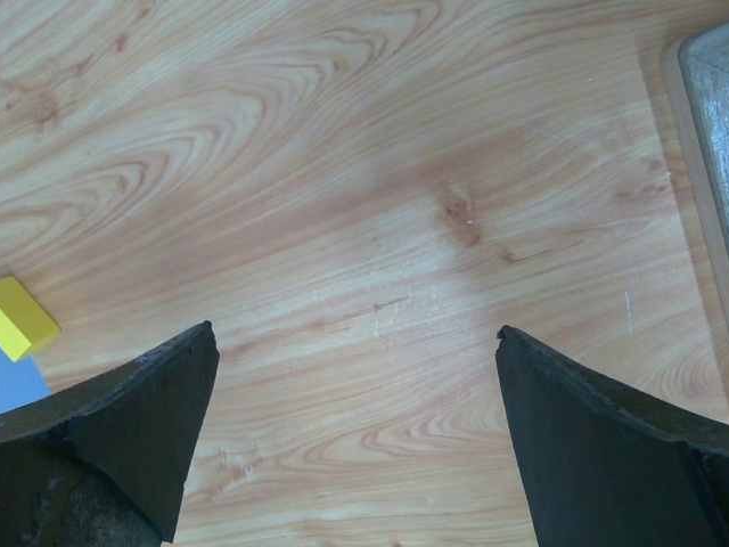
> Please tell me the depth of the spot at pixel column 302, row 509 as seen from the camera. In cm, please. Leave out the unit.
33.3
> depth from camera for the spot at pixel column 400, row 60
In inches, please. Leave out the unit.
9.4
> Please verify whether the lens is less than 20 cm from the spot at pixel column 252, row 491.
No
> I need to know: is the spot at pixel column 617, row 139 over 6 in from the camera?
Yes
